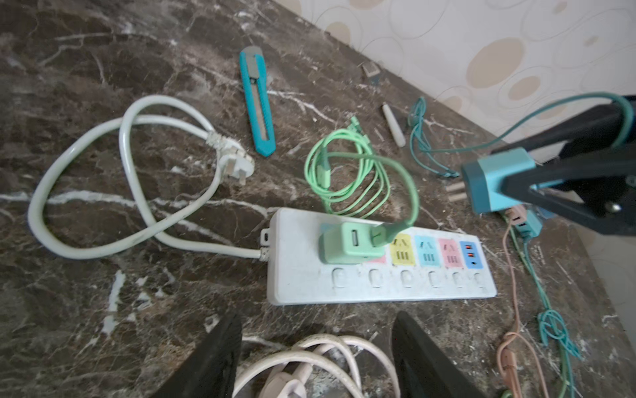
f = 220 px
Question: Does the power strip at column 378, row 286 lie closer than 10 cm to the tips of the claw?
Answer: Nope.

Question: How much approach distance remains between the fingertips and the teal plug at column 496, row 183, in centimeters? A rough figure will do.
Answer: 10 cm.

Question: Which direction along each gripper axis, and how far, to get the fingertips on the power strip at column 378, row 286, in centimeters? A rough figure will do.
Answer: 6 cm to the right; 8 cm down; 10 cm forward.

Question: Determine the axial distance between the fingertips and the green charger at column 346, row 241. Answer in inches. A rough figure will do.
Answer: 3 in.

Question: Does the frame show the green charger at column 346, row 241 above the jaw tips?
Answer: Yep.

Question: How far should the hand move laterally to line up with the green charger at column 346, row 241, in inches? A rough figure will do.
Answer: 1 in to the right.

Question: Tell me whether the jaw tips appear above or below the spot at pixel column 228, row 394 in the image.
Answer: Above.

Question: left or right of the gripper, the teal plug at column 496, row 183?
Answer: Right.

